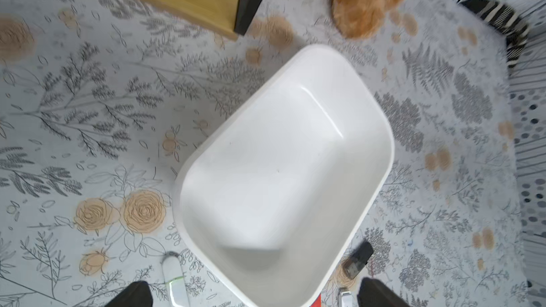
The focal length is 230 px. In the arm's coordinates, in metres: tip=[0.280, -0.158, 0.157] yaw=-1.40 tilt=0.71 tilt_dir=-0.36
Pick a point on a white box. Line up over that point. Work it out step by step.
White box: at (283, 182)
Where the gripper would land: (189, 230)
Gap right in the image ≈ 0.113 m
Gap up in the image ≈ 0.048 m
Image right, in the arm's axes = (cos(yaw), sin(yaw)) = (cos(-1.40), sin(-1.40)) = (0.170, -0.985)
Image up, in the arm's axes = (-sin(yaw), cos(yaw)) = (0.985, 0.170)
Move = gap right × image right + gap up × image up = 0.113 × (0.170, -0.985) + 0.048 × (0.985, 0.170) = (0.066, -0.103) m
Target = tip + move = (0.280, -0.158) + (0.066, -0.103) = (0.346, -0.261) m
Distance to move = √(0.066² + (-0.103)²) = 0.122 m
Lined up before the move (within 0.02 m)? 0.122 ≥ 0.02, so no
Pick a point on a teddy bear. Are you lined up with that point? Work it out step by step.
Teddy bear: at (357, 11)
Where the gripper would land: (189, 230)
Gap right in the image ≈ 0.211 m
Gap up in the image ≈ 0.267 m
Image right, in the arm's axes = (cos(yaw), sin(yaw)) = (cos(-1.40), sin(-1.40)) = (0.170, -0.985)
Image up, in the arm's axes = (-sin(yaw), cos(yaw)) = (0.985, 0.170)
Move = gap right × image right + gap up × image up = 0.211 × (0.170, -0.985) + 0.267 × (0.985, 0.170) = (0.299, -0.162) m
Target = tip + move = (0.280, -0.158) + (0.299, -0.162) = (0.579, -0.320) m
Distance to move = √(0.299² + (-0.162)²) = 0.340 m
Lined up (within 0.02 m)? 0.340 ≥ 0.02, so no
